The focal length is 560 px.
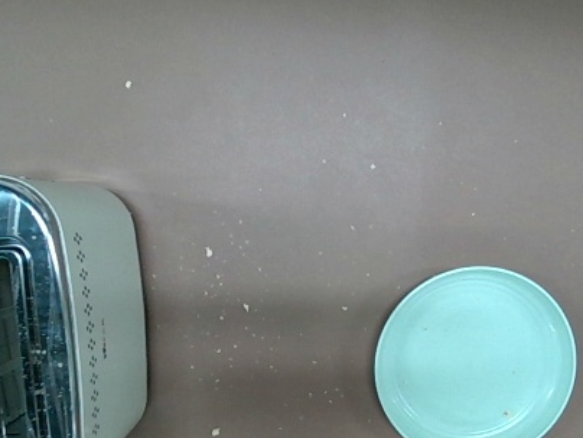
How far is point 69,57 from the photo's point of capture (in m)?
0.560

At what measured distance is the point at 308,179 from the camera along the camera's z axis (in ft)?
1.813

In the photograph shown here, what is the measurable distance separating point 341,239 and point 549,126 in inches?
9.05

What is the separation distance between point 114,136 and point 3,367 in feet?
0.793

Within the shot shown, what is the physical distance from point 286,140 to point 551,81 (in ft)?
0.862

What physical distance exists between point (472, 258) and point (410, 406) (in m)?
0.162

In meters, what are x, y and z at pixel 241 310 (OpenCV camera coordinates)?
(-0.049, 0.092, 0.557)

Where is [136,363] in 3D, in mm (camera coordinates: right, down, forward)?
(-143, 134, 514)

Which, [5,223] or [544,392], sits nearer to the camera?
[5,223]

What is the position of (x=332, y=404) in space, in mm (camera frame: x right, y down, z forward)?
(42, 189, 555)

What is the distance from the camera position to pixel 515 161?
21.40 inches

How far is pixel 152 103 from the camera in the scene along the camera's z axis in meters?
0.558

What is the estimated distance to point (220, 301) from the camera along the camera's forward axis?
0.558m

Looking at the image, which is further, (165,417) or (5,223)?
(165,417)

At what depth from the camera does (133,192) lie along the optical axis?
1.837ft

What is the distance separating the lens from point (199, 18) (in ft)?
1.818

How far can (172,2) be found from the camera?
55.5 cm

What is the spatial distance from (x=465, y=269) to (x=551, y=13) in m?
0.257

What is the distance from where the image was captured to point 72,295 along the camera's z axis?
1.282 ft

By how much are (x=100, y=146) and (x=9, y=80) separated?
106 millimetres

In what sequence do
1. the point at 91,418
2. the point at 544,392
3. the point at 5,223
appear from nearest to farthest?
the point at 5,223
the point at 91,418
the point at 544,392

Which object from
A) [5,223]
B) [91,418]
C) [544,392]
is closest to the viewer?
[5,223]
